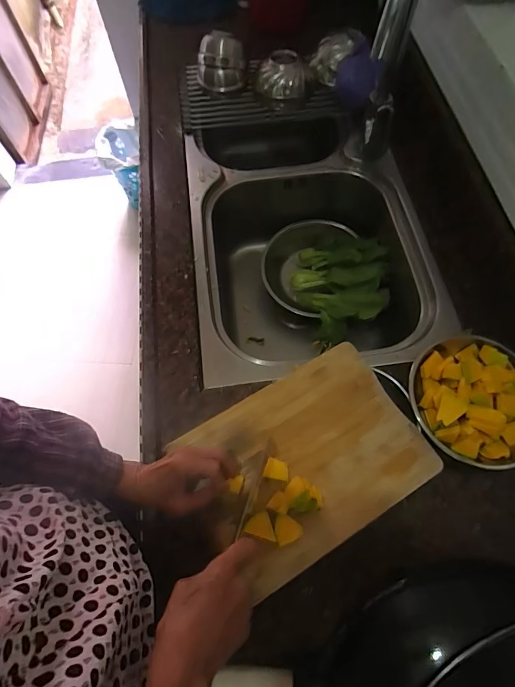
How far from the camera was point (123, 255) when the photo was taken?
5.435ft

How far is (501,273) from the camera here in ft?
1.863

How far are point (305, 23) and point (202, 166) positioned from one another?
54.7 centimetres

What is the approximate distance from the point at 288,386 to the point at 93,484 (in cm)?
27.9

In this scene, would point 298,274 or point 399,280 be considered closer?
point 399,280

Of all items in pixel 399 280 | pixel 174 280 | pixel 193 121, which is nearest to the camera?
pixel 174 280

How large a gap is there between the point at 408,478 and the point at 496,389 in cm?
17.2

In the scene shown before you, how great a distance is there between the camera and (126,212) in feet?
5.271

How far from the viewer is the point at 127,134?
1.372 meters

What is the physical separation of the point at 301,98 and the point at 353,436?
2.272ft

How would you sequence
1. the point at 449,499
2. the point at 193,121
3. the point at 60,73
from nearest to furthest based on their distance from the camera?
the point at 449,499, the point at 193,121, the point at 60,73

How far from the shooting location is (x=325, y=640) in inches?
17.24

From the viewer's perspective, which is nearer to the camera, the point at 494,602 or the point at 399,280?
the point at 494,602

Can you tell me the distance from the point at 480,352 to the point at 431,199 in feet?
0.985

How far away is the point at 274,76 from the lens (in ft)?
2.397

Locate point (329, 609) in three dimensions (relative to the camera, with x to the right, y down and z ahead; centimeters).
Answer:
(8.9, 32.6, 45.0)

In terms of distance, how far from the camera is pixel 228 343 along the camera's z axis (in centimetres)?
59.5

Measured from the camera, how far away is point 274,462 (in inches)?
19.26

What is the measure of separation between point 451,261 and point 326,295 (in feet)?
0.793

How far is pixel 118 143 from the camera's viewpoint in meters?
1.389

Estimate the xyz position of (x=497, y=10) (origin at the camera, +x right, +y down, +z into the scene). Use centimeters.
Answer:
(37.0, -51.3, 56.4)

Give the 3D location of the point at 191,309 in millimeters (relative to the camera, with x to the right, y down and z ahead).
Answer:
(-110, -56, 606)

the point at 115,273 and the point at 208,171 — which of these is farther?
the point at 115,273
